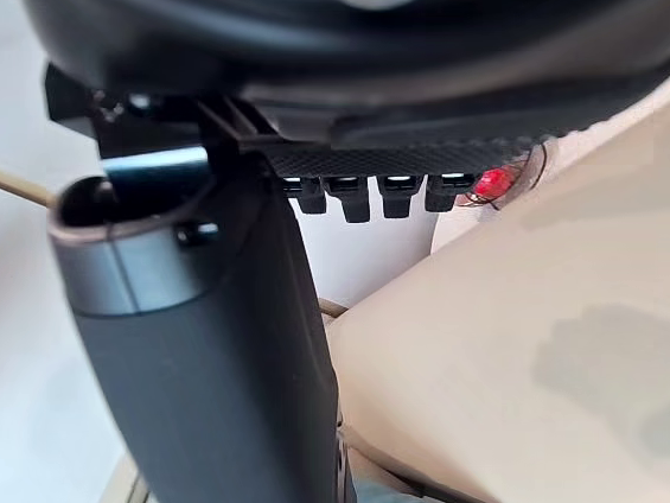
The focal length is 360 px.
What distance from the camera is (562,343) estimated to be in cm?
20.6

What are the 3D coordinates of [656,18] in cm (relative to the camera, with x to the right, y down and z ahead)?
(4.1, -3.0, 4.4)

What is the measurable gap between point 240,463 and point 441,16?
7.6 centimetres

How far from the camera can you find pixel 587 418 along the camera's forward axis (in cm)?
18.3

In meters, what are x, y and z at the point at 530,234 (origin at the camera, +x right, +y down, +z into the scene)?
(0.140, -0.012, 0.249)

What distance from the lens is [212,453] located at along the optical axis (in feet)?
0.207

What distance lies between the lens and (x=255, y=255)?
62 mm

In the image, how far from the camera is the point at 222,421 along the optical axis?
6.2 centimetres

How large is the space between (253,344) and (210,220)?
0.073ft

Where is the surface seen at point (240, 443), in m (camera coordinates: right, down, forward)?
(-0.017, 0.034, 0.063)

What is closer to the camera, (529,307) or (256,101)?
(256,101)

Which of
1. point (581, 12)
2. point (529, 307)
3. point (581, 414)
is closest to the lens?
point (581, 12)

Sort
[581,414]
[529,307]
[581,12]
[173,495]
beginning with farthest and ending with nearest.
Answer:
[529,307] > [581,414] > [173,495] > [581,12]

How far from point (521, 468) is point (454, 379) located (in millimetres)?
81

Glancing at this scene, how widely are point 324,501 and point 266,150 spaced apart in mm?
71

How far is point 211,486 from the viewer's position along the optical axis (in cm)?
6.5

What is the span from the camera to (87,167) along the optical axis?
2.496 ft

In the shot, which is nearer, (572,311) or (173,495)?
(173,495)

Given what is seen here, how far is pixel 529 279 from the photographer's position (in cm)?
24.1

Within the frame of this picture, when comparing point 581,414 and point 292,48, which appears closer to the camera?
point 292,48

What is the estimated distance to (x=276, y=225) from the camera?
6.7 cm

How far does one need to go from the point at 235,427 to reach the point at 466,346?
0.262 m

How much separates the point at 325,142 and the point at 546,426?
22.7 cm
